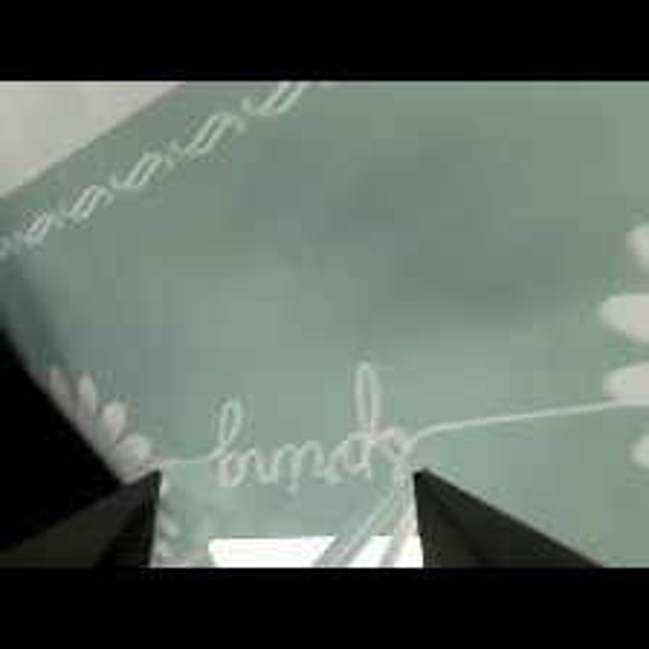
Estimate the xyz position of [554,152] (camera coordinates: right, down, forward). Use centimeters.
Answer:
(7.1, -5.5, 17.4)

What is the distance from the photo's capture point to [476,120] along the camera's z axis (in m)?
0.183

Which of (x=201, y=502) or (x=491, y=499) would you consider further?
(x=201, y=502)

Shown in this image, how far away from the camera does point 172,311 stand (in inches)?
10.83

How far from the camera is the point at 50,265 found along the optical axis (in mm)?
307

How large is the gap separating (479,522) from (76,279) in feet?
0.705

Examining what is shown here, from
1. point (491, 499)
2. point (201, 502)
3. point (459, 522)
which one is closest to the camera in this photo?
point (459, 522)

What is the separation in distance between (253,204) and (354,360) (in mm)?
66

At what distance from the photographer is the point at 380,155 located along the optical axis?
20.1 cm

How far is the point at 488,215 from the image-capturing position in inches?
7.46

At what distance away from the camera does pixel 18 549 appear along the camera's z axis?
0.139 meters

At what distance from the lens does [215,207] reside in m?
0.243

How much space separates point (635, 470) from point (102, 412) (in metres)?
0.233

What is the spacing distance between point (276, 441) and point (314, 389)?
1.29 inches

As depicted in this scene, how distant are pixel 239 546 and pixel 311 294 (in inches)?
5.17

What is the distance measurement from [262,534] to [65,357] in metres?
0.130

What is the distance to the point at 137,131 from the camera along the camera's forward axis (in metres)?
0.250

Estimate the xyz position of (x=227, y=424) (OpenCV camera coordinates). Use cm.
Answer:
(-2.3, 2.7, 27.9)

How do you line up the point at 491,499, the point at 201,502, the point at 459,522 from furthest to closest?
1. the point at 201,502
2. the point at 491,499
3. the point at 459,522

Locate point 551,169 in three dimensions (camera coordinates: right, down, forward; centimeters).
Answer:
(7.1, -5.1, 17.6)

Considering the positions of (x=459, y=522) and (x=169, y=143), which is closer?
(x=459, y=522)

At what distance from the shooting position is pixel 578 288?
183mm

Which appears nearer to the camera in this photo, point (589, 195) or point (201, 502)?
point (589, 195)
